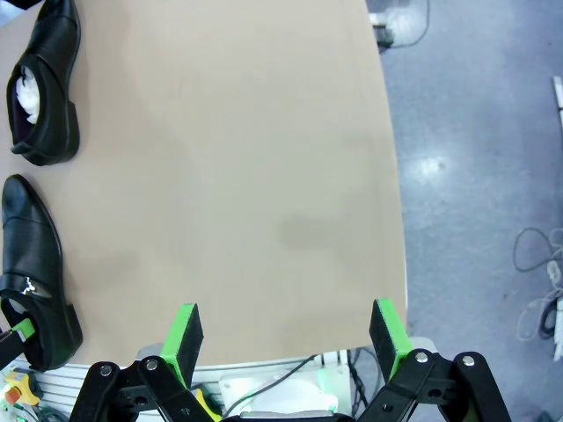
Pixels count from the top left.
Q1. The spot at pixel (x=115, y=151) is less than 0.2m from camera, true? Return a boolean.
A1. false

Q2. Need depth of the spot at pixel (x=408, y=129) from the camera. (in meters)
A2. Estimated at 1.230m.

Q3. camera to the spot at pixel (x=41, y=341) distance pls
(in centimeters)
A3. That's 30.5cm.

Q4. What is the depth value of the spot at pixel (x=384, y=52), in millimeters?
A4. About 1186mm.

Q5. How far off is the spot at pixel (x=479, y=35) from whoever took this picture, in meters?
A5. Somewhere near 1.168m.

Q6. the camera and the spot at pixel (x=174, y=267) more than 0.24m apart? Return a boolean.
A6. true

